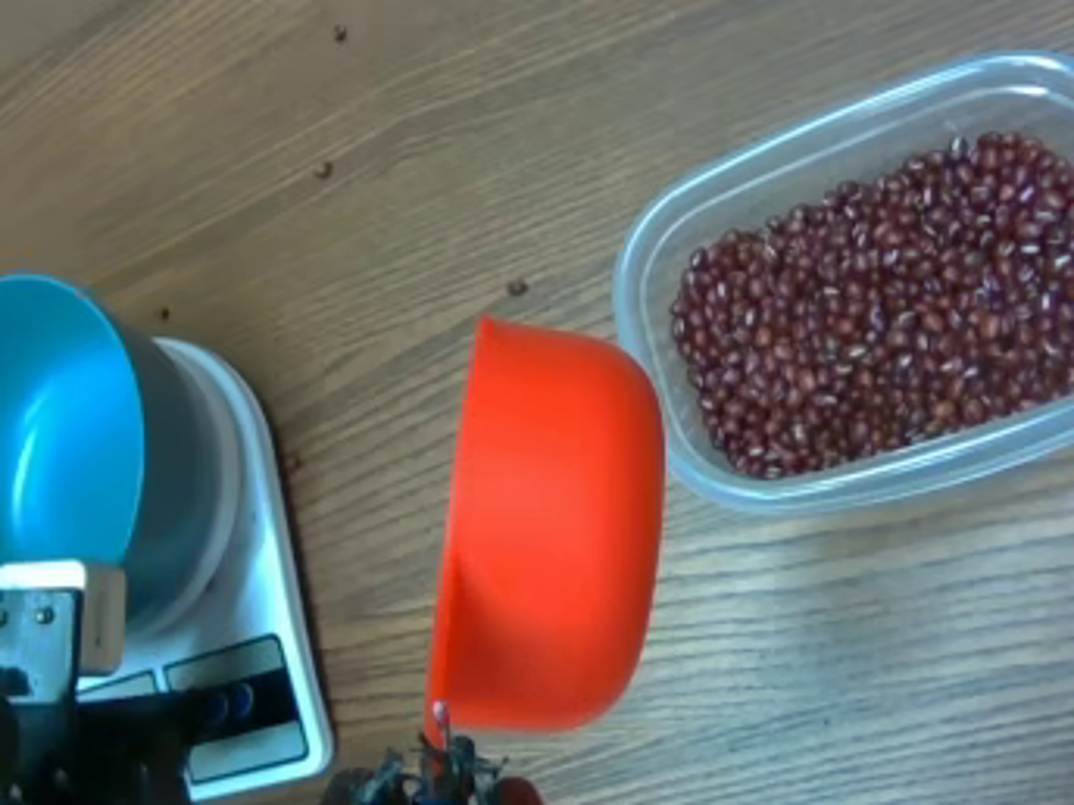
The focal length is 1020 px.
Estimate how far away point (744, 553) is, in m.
0.38
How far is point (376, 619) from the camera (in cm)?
44.4
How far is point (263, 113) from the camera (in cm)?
51.3
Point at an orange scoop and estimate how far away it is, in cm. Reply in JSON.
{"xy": [554, 556], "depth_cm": 10.9}
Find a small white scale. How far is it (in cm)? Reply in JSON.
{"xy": [229, 634], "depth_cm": 45.1}
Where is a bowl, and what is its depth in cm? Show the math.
Position in the image: (1041, 92)
Edge pixels: (838, 110), (985, 475)
Apparent size = sqrt((985 - 838)^2 + (475 - 110)^2) = 393 px
Real size ≈ 12.0 cm
Depth = focal length * real size / apparent size = 1020 * 12.0 / 393 = 31.1 cm
